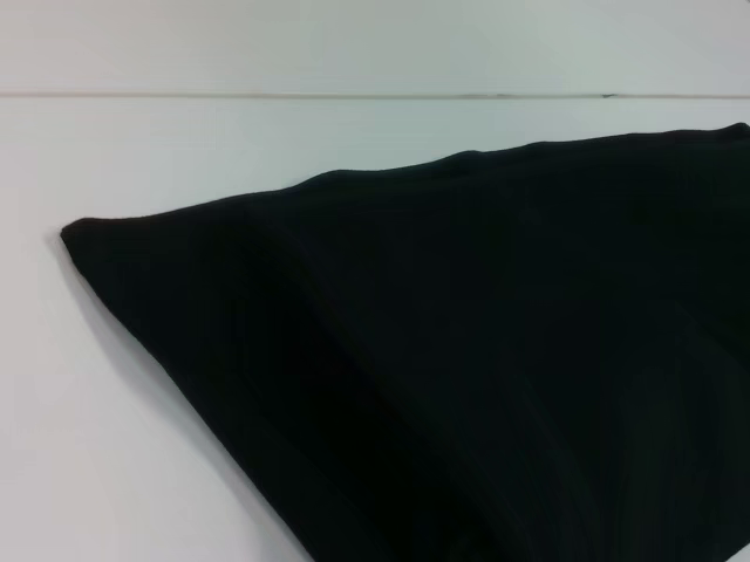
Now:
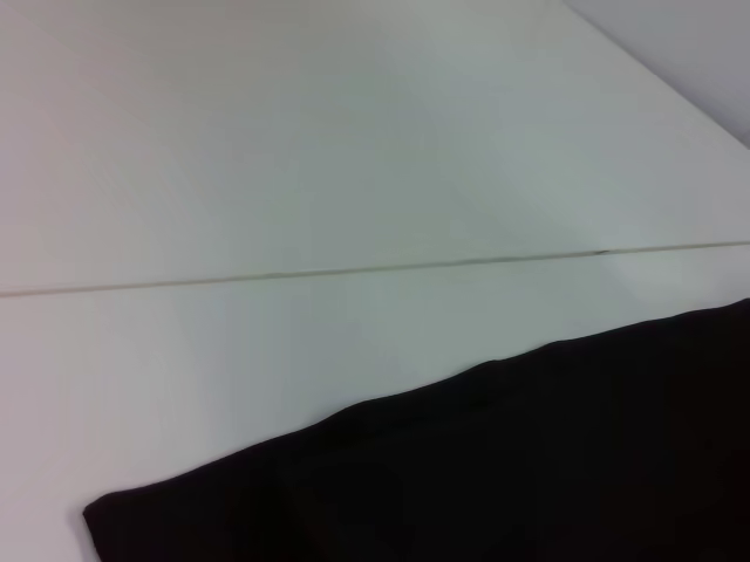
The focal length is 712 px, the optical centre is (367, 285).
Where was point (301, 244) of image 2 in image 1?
[292, 69]
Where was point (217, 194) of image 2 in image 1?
[201, 18]
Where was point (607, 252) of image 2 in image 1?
[616, 96]
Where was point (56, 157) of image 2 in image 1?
out of view
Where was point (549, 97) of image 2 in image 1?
out of view
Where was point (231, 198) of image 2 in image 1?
[216, 22]
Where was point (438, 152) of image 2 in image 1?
out of view
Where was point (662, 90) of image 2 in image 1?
out of view
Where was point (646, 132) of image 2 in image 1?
out of view
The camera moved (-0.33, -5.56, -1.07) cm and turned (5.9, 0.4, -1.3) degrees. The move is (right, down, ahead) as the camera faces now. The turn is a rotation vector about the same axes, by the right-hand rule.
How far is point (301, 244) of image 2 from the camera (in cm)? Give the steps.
Same point in image 1: (292, 69)
Lens distortion: small
With the camera's turn undone = (292, 69) rotated by (-5.9, -0.4, 1.3) degrees = (293, 145)
Shift in y = 145 - 244 = -99 px
Pixels from centre = 145 - 285 = -140 px
Depth = (focal length * move down - pixels from centre * move ahead) / shift = (712 * (-5.56) - (-140) * (-1.07)) / (-99) = (-3958.72 - 149.8) / (-99) = -4108.52 / (-99) = 41.5 cm
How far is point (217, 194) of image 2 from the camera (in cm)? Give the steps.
Same point in image 1: (201, 18)
Lens distortion: small
With the camera's turn undone = (201, 18) rotated by (-5.9, -0.4, 1.3) degrees = (206, 95)
Shift in y = 95 - 194 = -99 px
Pixels from centre = 95 - 285 = -190 px
Depth = (focal length * move down - pixels from centre * move ahead) / shift = (712 * (-5.56) - (-190) * (-1.07)) / (-99) = (-3958.72 - 203.3) / (-99) = -4162.02 / (-99) = 42.0 cm
